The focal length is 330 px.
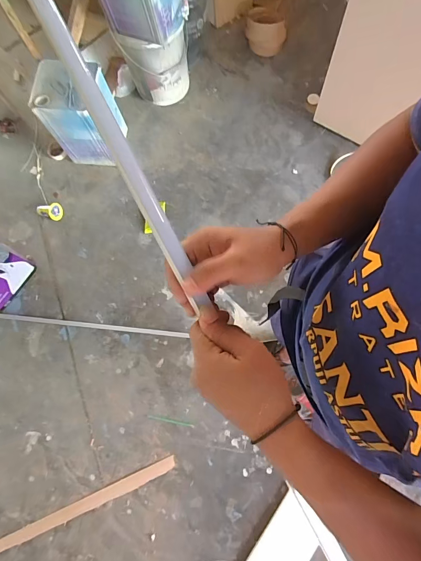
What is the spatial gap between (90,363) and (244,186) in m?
0.985

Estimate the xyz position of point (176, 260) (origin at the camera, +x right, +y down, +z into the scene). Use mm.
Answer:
(-28, -19, 298)

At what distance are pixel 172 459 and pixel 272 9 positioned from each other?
2.101 metres

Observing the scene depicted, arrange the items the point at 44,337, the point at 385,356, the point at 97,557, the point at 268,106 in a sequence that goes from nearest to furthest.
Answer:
1. the point at 385,356
2. the point at 97,557
3. the point at 44,337
4. the point at 268,106

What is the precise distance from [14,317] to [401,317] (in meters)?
1.470

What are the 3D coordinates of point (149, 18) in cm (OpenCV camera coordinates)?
(-21.0, -94.7, 118.1)

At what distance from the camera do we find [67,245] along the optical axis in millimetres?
1471

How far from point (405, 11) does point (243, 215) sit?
0.891m

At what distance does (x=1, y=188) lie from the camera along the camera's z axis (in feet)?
5.139

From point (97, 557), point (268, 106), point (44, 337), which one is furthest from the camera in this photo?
point (268, 106)

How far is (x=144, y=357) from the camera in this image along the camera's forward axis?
1.316 metres

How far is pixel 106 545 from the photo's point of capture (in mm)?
1159

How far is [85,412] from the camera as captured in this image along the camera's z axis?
4.233 feet

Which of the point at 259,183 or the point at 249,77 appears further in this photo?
the point at 249,77

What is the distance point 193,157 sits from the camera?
1.545 m

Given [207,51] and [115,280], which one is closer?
[115,280]

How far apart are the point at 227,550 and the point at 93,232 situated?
1.316m

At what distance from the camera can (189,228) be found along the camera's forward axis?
58.05 inches

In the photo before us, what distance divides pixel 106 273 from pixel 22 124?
89.0 cm

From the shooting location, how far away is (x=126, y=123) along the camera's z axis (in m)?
1.583

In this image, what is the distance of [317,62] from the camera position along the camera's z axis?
1.570 m

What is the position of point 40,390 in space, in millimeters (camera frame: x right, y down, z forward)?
(-631, 411, 1304)

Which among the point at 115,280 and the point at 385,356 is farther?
the point at 115,280
